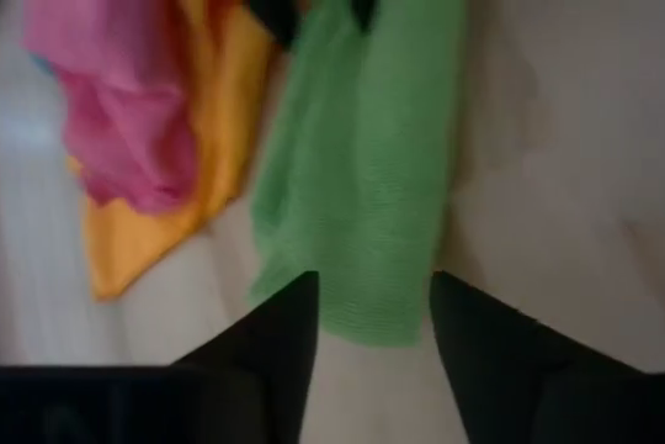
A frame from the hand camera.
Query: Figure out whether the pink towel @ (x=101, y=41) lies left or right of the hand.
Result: left
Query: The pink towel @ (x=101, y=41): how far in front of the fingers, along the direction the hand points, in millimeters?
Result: ~108 millimeters
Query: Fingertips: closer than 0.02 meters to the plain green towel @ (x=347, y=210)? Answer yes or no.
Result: no
